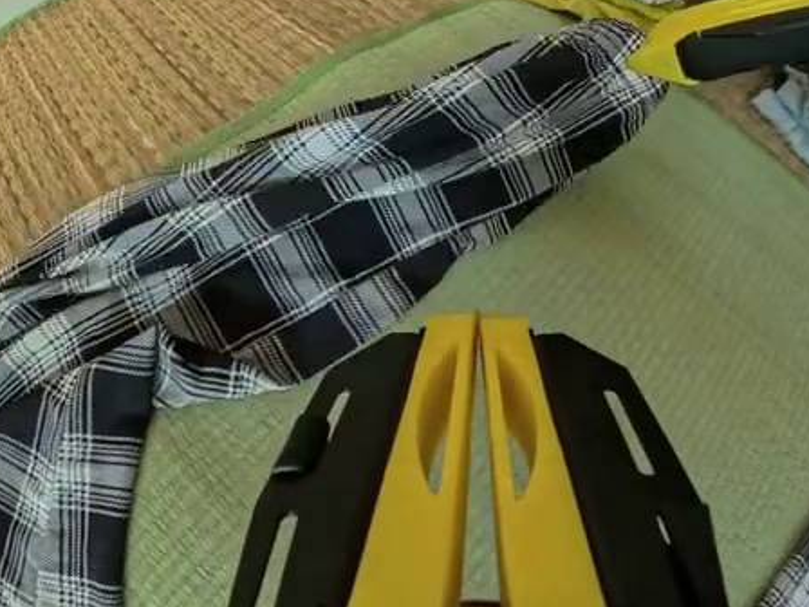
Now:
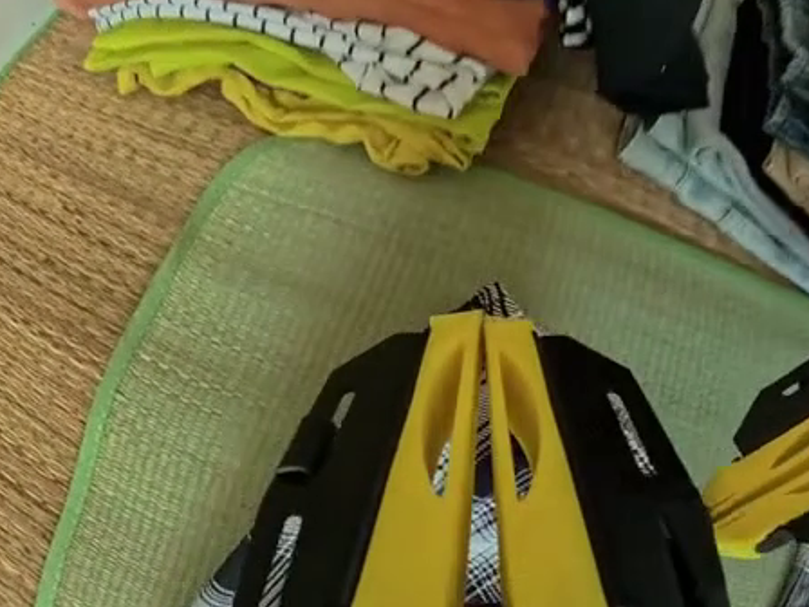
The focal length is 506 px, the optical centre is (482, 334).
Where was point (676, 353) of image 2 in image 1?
[776, 225]
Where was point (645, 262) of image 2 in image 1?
[760, 165]
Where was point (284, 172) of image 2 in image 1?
[518, 13]
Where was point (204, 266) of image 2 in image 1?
[443, 32]
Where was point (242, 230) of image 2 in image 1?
[478, 28]
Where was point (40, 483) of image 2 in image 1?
[229, 96]
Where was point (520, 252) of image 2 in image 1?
[672, 117]
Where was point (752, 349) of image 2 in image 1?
out of view
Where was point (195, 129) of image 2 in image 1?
out of view
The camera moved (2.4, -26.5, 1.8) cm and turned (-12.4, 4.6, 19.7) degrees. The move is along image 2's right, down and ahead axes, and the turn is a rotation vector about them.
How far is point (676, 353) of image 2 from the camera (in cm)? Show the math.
Same point in image 1: (776, 225)
Lens distortion: too large to triangulate
Depth ≈ 35.3 cm
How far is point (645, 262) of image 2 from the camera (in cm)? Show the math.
Same point in image 1: (760, 165)
Lens distortion: too large to triangulate
Depth ≈ 36.8 cm
